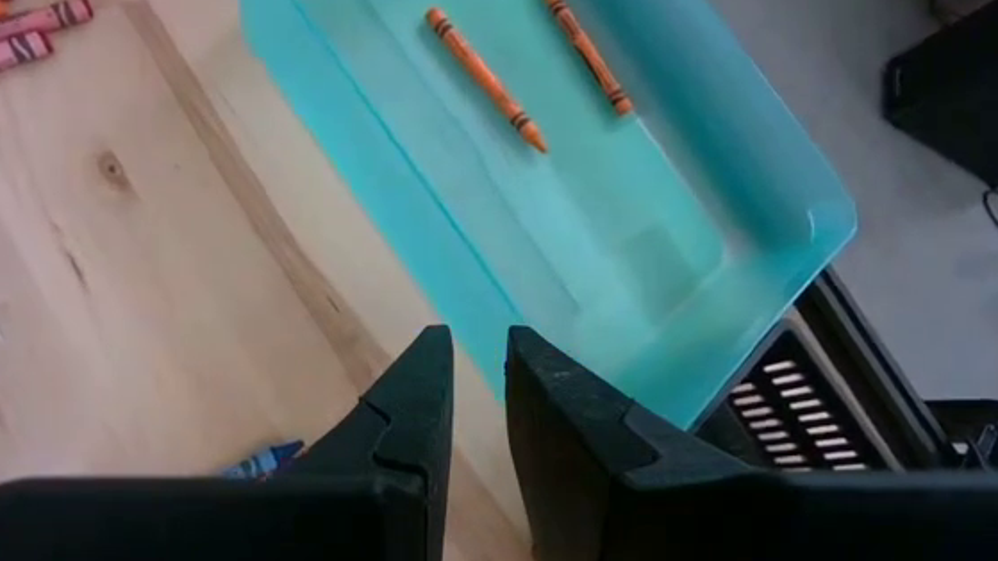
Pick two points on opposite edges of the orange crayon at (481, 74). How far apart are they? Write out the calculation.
True size: about 9.1 cm
Opposite edges: (429, 11), (546, 151)
Size in pixels = sqrt((546 - 429)^2 + (151 - 11)^2) = 182 px
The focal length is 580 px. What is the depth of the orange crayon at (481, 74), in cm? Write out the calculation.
Depth = focal length * true size / size in pixels = 580 * 9.1 / 182 = 29.0 cm
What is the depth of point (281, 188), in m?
0.245
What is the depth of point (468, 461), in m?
0.240
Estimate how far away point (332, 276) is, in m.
0.243
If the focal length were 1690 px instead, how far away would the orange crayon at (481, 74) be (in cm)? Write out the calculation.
Depth = focal length * true size / size in pixels = 1690 * 9.1 / 182 = 84.5 cm
